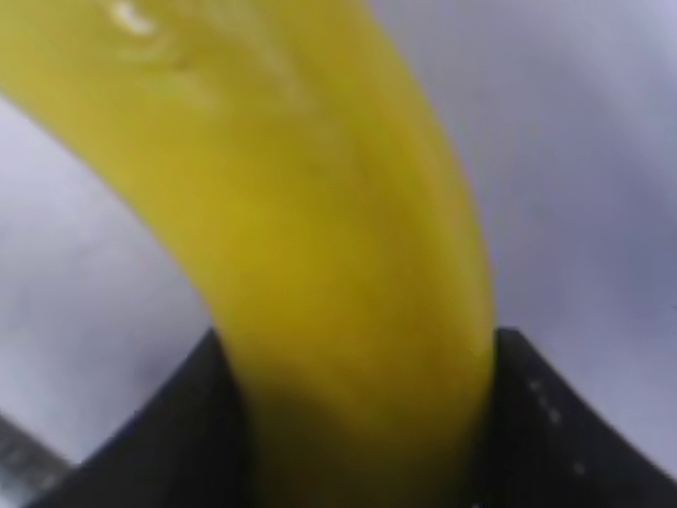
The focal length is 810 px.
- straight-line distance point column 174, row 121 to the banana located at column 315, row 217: 1.7 cm
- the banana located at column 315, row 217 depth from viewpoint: 8.3 cm
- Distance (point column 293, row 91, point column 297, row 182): 0.9 cm
